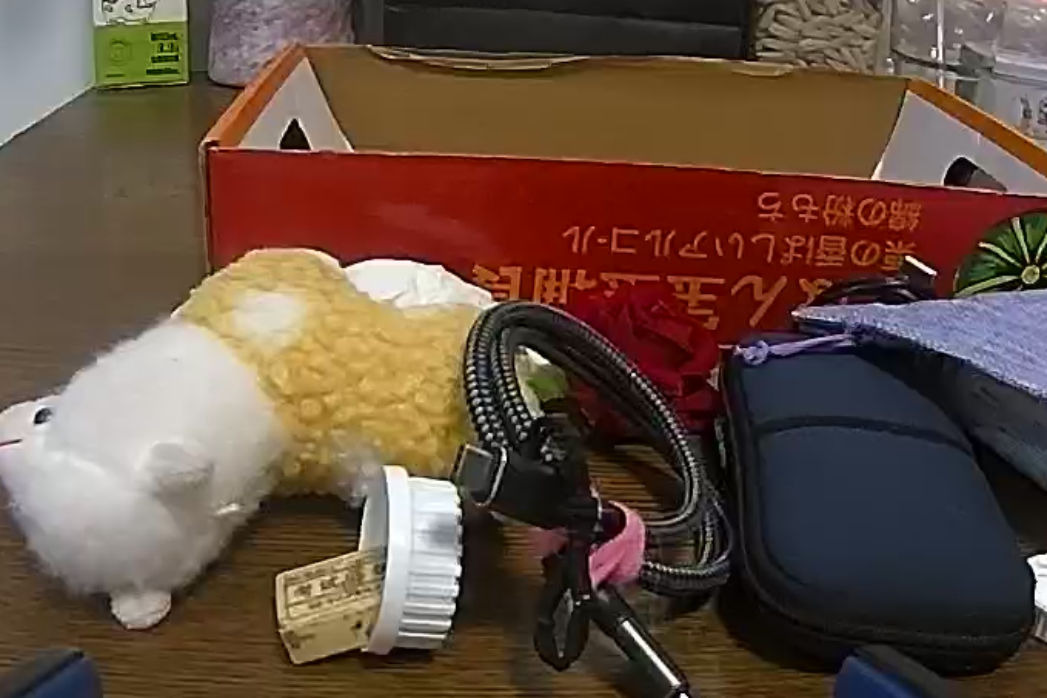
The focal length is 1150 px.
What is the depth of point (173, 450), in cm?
24.5
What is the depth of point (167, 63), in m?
0.817
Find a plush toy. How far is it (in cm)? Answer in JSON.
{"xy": [287, 381], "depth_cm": 27.9}
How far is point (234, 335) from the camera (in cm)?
28.2
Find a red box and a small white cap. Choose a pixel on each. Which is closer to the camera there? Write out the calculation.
Red box: at (739, 187), depth ≈ 36.1 cm
Small white cap: at (414, 521), depth ≈ 23.5 cm
Compare the depths: 23.5 < 36.1
Answer: small white cap
